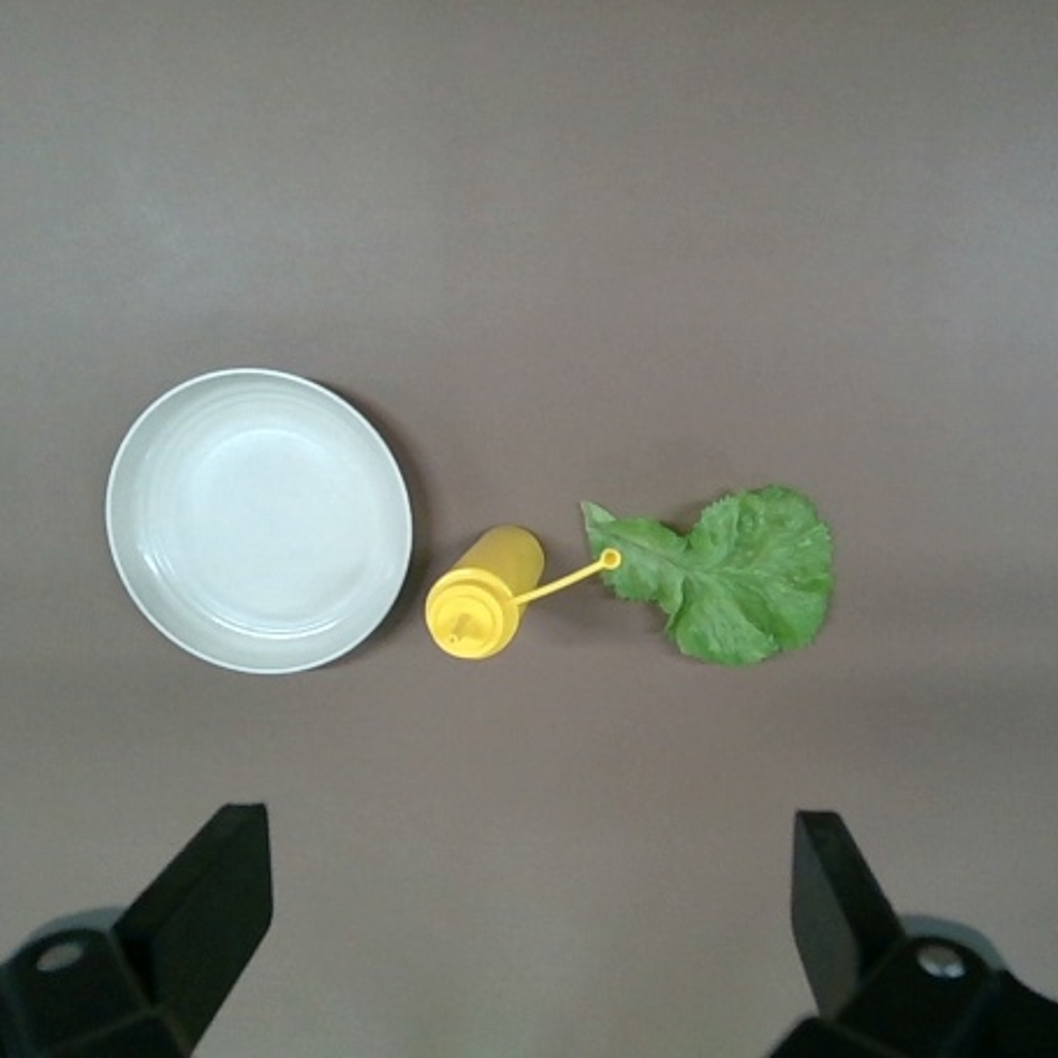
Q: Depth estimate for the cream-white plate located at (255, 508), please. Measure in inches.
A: 23.1 inches from the camera.
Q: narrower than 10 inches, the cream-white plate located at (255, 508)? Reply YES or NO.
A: YES.
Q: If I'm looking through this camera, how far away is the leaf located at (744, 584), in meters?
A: I'd estimate 0.573 meters.
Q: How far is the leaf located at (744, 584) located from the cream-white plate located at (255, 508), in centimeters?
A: Roughly 32.2 centimeters in a straight line.
